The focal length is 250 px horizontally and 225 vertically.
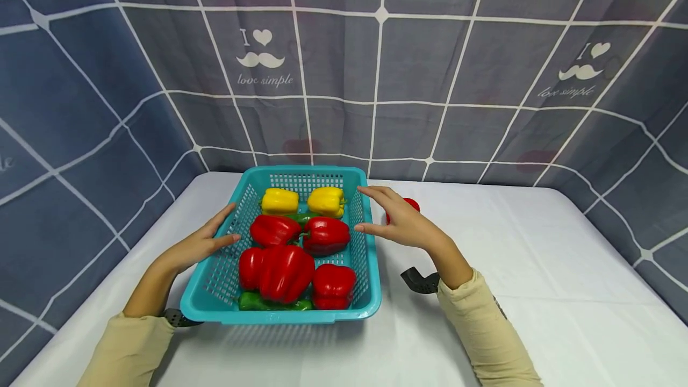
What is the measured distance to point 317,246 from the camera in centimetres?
46.3

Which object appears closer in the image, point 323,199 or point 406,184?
point 323,199

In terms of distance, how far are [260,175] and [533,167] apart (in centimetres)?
70.4

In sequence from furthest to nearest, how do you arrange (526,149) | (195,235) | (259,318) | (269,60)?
(526,149) → (269,60) → (195,235) → (259,318)

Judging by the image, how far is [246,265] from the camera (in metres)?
0.408

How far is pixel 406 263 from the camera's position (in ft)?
1.606

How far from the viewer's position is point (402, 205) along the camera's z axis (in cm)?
36.4

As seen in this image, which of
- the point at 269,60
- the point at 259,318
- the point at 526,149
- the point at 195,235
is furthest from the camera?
the point at 526,149

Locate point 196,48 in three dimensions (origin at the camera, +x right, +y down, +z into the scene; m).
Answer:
(-0.289, -0.309, 0.476)

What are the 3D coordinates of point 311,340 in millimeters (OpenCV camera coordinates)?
(-55, 252, 383)

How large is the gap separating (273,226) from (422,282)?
0.273 meters

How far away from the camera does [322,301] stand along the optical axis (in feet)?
1.167

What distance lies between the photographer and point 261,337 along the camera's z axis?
15.20 inches

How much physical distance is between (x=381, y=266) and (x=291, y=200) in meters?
0.242

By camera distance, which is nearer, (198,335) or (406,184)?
(198,335)

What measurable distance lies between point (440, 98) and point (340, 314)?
0.495 meters

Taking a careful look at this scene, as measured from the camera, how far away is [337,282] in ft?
1.228

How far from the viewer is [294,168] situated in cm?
56.0

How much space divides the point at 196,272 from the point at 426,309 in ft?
1.213

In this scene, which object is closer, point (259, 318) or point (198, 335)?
point (259, 318)

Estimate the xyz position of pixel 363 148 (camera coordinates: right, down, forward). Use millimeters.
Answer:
(42, -124, 622)

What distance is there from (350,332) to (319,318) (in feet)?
0.355

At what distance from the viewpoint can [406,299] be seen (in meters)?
0.437
